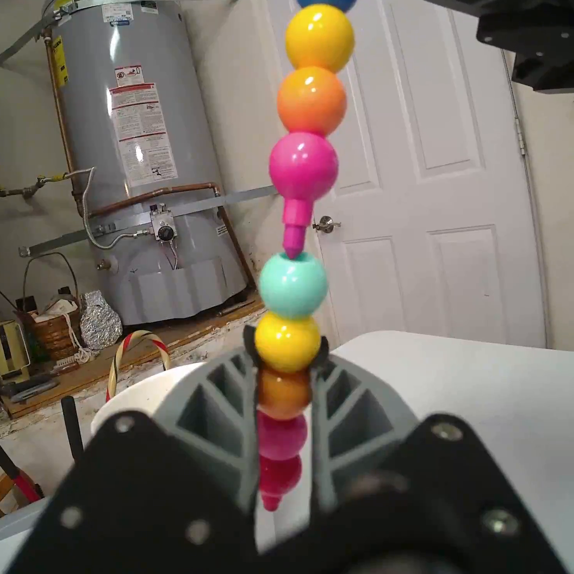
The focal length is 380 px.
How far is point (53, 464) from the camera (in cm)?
93.0
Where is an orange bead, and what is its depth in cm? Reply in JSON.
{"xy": [311, 100], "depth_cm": 9.3}
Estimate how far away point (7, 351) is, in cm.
105.5
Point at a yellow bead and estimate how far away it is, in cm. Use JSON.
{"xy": [318, 34], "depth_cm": 9.2}
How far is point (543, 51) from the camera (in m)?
0.114
